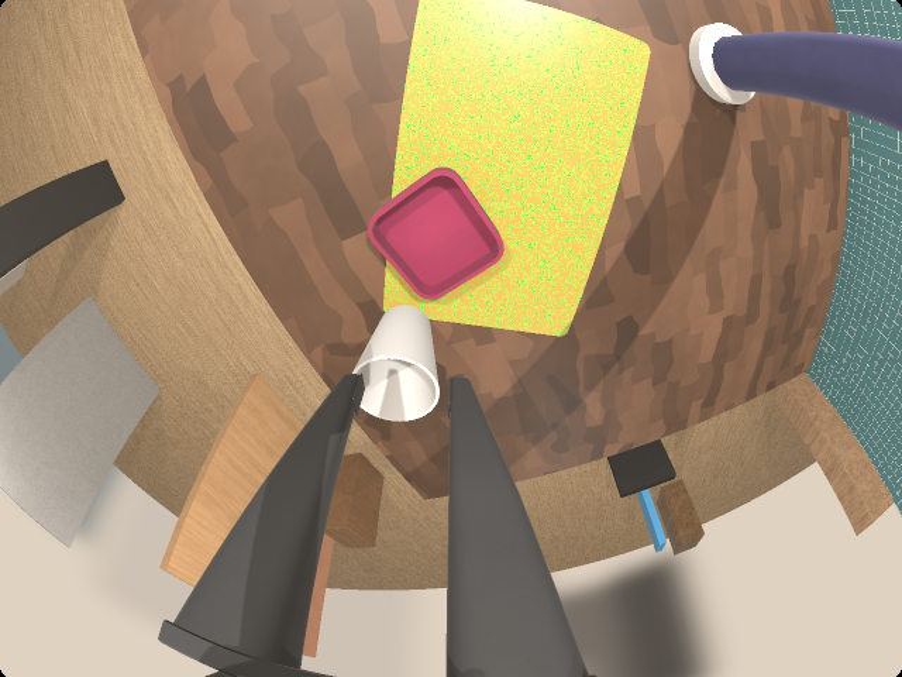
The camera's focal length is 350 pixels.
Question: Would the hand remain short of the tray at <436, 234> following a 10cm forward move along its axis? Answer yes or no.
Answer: Yes

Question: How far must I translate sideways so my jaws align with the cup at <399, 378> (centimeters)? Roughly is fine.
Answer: 4cm left

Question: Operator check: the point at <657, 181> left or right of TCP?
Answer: Right

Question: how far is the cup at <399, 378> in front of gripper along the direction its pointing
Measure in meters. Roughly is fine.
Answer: 0.19m

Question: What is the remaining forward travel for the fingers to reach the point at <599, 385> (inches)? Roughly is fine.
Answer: 10in

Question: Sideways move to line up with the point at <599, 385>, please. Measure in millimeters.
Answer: 222mm right

